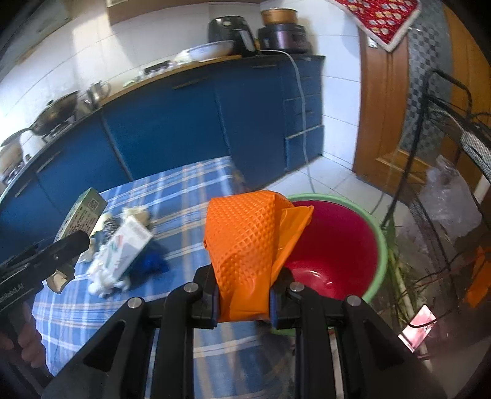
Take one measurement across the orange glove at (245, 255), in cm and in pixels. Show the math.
Physical size ≈ 4.2 cm
Edge pixels: (203, 240), (281, 269)
Size in pixels = sqrt((281 - 203)^2 + (269 - 240)^2) = 83 px
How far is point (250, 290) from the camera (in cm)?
8.0
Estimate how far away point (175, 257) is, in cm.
26.6
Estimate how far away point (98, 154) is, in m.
0.552
